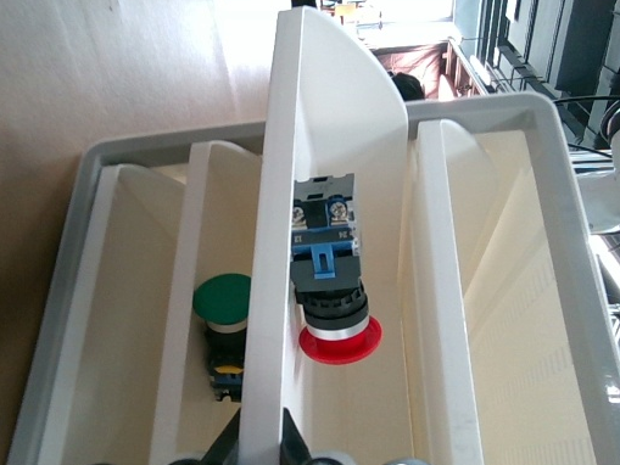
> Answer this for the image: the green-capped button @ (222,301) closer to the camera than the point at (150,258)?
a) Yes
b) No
a
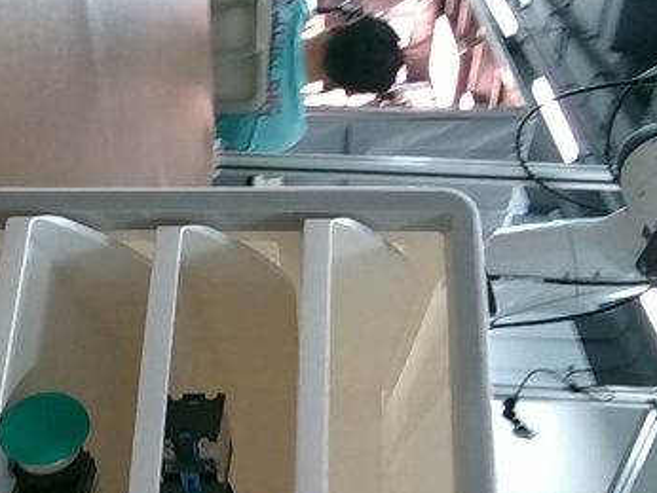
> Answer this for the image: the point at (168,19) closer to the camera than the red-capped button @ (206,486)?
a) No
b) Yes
a
